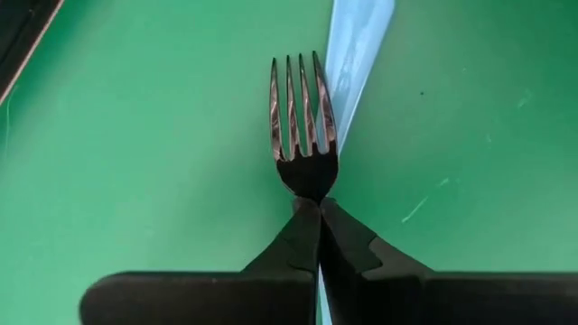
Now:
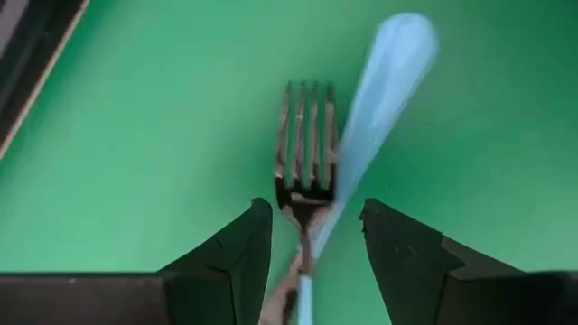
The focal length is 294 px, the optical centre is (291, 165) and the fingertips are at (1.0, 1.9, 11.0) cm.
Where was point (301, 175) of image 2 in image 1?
[299, 145]
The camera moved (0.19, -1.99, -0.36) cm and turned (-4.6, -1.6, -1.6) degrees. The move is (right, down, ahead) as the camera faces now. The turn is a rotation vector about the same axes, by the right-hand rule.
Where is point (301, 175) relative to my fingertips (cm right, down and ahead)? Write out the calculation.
In image 1: (299, 145)
Lens distortion: small
With the camera's turn undone = (299, 145) rotated by (4.6, 1.6, 1.6) degrees = (308, 121)
Parallax in y = 121 - 175 = -54 px
Pixels from centre = 121 - 165 = -44 px
Depth = (focal length · move down - pixels from centre · move ahead) / parallax = (294 · (-1.99) - (-44) · (-0.36)) / (-54) = (-585.06 - 15.84) / (-54) = -600.9 / (-54) = 11.1 cm
Right of the camera = (x - centre x) · depth / focal length = (301 - 291) · 11.1 / 294 = 0.4 cm
Down from the camera = (y - centre y) · depth / focal length = (175 - 165) · 11.1 / 294 = 0.4 cm
From the fingertips = (right, down, depth) - fingertips = (0.4, 0.4, 11.1) - (1.0, 1.9, 11.0) = (-0.6, -1.5, 0.1) cm
Is that point where the fingertips would close? maybe
